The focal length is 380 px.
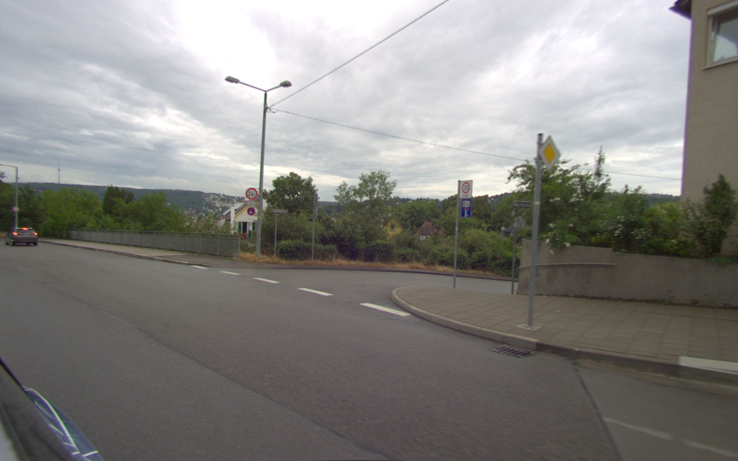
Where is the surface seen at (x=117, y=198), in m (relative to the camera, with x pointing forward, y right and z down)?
(48.73, -31.18, -3.86)

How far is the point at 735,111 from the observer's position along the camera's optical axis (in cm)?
876

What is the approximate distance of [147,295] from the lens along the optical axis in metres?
9.32

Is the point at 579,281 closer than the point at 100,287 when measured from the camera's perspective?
Yes

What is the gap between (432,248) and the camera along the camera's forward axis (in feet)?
79.5

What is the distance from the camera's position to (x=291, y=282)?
1220 centimetres

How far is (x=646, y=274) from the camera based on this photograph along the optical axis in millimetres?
8194

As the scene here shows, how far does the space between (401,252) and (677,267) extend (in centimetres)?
1622

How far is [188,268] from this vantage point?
16429mm

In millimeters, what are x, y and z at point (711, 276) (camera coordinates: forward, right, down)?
(7520, 6830, 894)

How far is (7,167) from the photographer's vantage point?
44.9 m

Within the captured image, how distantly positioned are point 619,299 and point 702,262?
5.28ft

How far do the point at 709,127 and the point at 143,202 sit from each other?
2027 inches

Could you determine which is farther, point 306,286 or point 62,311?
point 306,286

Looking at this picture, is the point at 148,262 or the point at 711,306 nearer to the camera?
the point at 711,306

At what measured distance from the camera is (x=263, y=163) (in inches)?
756

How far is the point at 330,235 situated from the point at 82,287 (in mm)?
13082

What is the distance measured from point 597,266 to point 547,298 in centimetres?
134

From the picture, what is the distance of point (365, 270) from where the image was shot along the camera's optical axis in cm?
1996

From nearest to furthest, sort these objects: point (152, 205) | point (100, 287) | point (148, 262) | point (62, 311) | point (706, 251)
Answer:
point (62, 311) < point (706, 251) < point (100, 287) < point (148, 262) < point (152, 205)

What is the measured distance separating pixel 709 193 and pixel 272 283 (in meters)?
11.6

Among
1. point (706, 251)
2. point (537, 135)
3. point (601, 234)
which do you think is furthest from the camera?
point (601, 234)

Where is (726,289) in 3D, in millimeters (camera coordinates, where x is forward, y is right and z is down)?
(7363, 6967, 1120)
